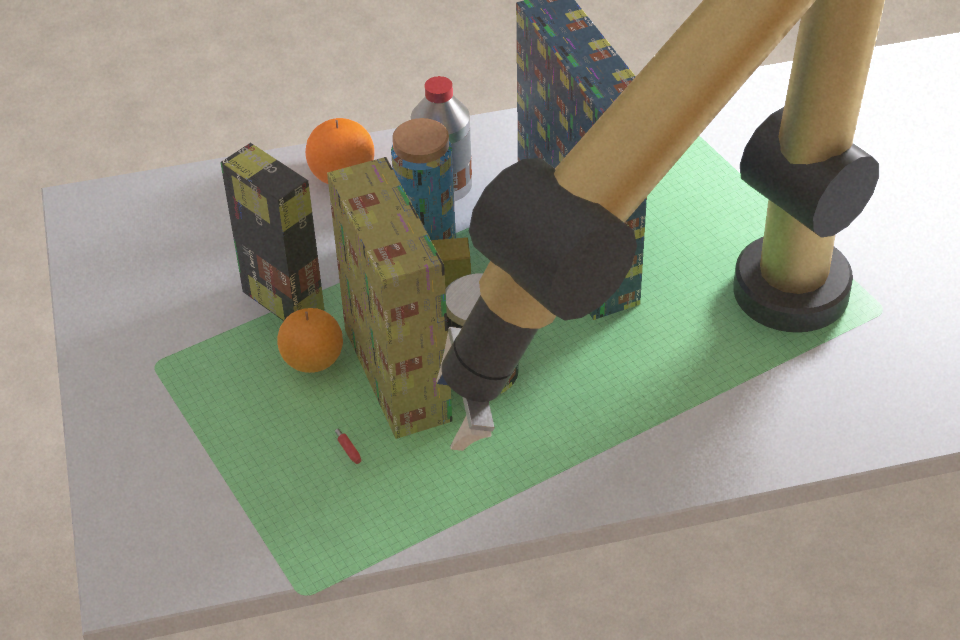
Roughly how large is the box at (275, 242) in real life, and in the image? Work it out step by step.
True size ≈ 17.9 cm
Edge pixels: (260, 149), (288, 314)
Apparent size = √((288 - 260)² + (314 - 149)²) = 167 px
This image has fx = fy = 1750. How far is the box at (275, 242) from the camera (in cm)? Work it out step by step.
Depth = focal length · true size / apparent size = 1750 · 17.9 / 167 = 187.6 cm
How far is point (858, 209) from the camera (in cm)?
172.4
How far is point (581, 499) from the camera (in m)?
1.662
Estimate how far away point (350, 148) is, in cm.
192.9
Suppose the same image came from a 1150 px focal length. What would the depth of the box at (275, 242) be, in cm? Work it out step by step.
Depth = focal length · true size / apparent size = 1150 · 17.9 / 167 = 123.3 cm
